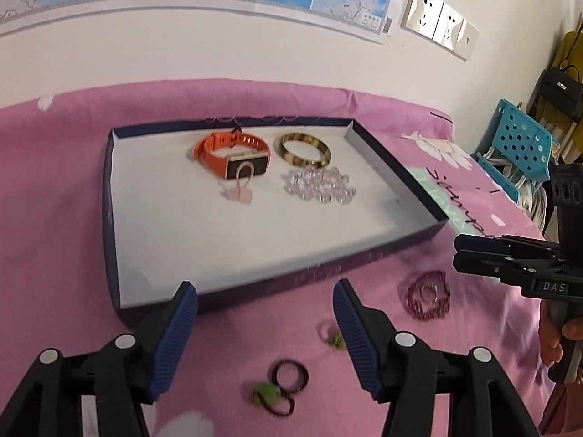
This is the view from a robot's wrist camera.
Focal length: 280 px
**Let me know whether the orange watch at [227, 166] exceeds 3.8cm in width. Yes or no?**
Yes

